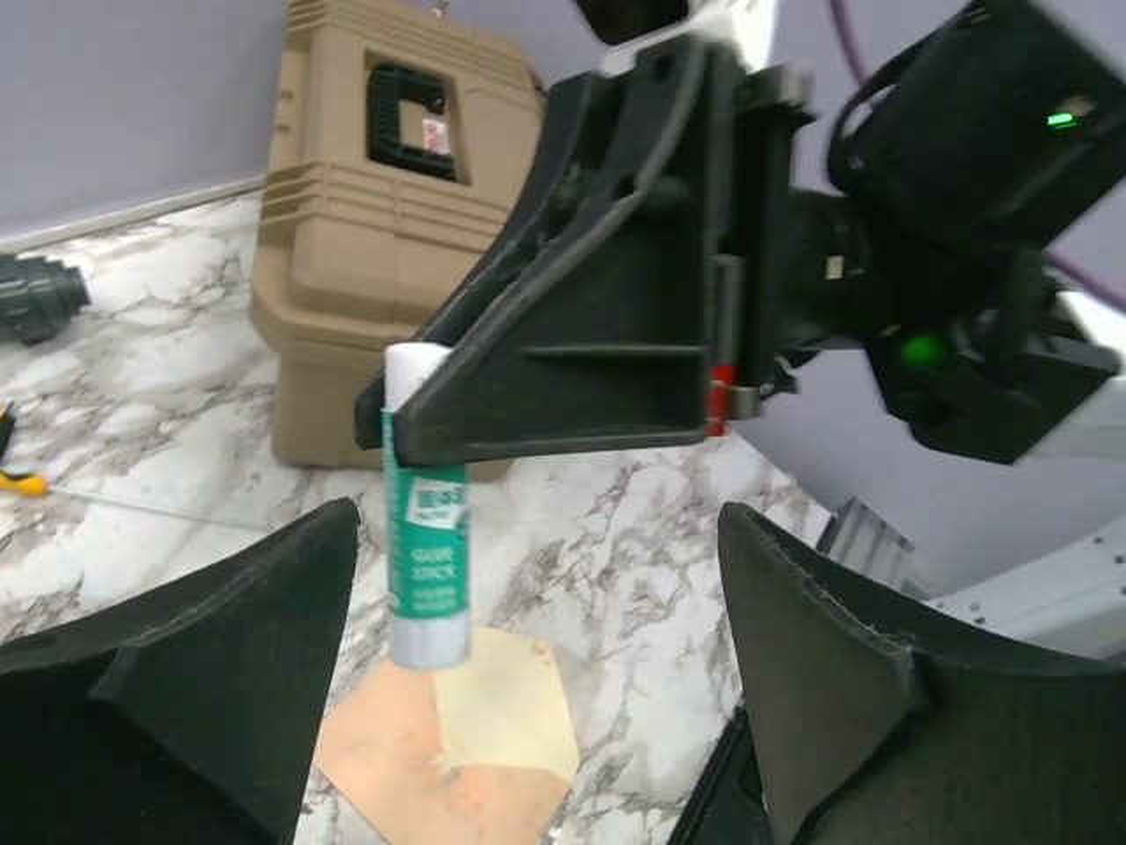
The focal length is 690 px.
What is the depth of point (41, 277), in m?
0.502
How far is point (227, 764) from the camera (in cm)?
9.1
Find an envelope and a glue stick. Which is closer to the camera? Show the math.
Envelope: pixel (460, 756), depth ≈ 48.0 cm
Glue stick: pixel (428, 500), depth ≈ 15.4 cm
Compare the depths: 15.4 < 48.0
Closer: glue stick
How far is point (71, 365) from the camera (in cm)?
53.6
